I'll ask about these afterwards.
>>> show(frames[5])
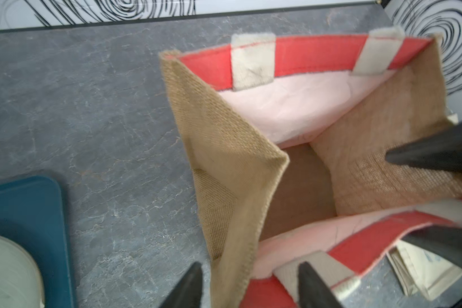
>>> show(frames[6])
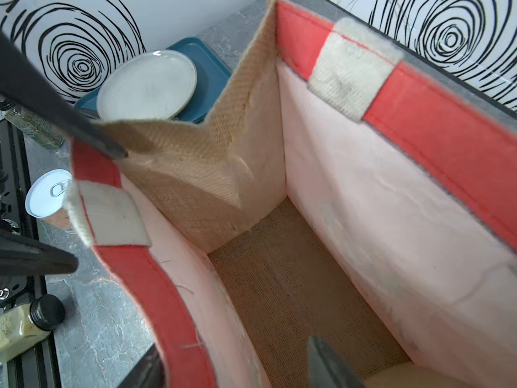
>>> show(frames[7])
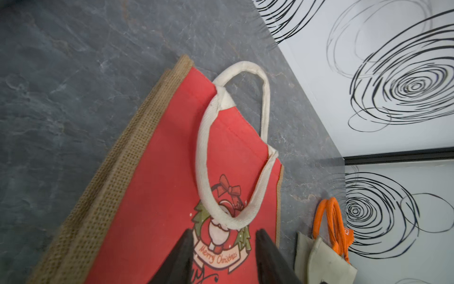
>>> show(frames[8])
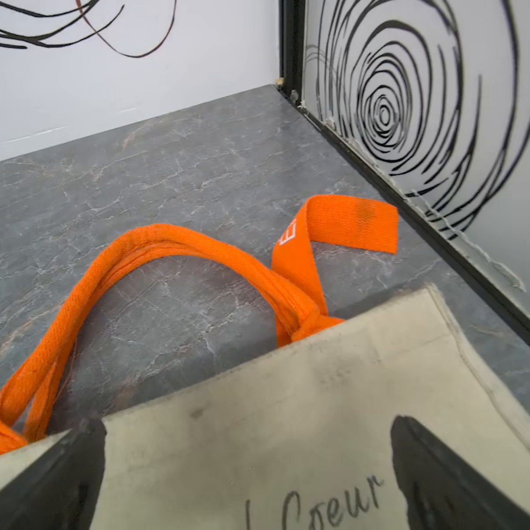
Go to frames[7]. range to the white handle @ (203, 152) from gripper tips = 9.4 cm
